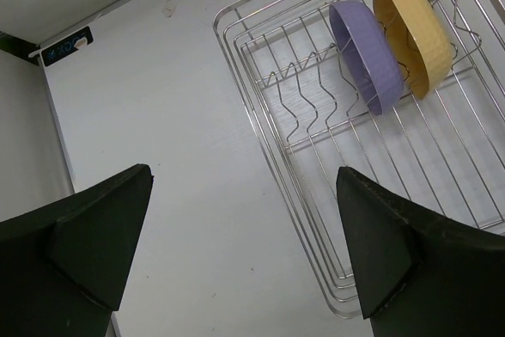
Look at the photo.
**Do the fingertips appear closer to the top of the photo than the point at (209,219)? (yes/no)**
Yes.

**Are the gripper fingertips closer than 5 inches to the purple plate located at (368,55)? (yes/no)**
no

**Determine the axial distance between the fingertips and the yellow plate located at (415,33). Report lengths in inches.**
Around 8.2 inches to go.

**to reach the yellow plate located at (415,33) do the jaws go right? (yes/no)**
yes

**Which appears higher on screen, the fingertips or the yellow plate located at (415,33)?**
In the photo, the yellow plate located at (415,33) appears higher than the fingertips.

